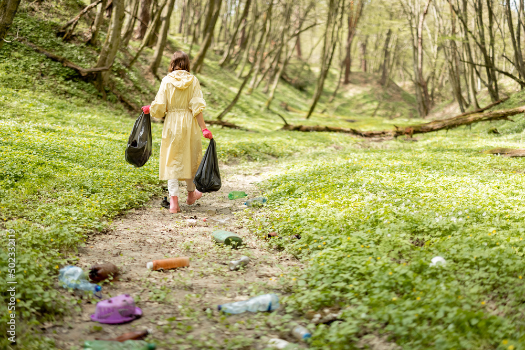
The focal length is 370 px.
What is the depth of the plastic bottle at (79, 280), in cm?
322.3
